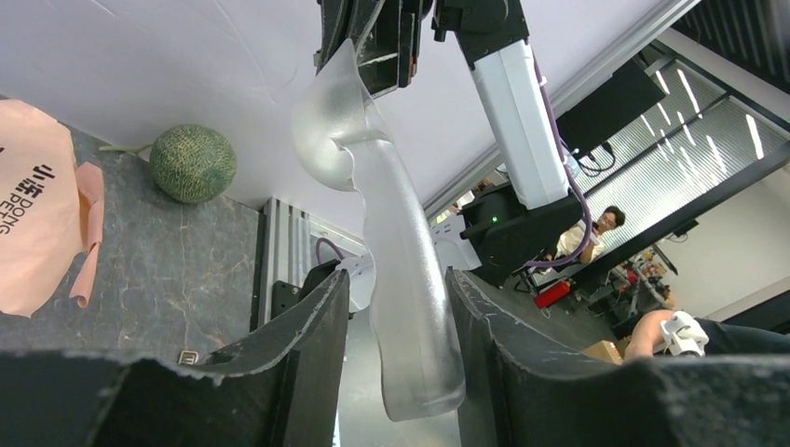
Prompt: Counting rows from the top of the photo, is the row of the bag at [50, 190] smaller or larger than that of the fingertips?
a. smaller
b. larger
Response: a

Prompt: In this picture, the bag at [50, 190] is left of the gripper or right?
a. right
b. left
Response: b

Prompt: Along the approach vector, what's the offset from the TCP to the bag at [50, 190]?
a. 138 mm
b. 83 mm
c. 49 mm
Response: a

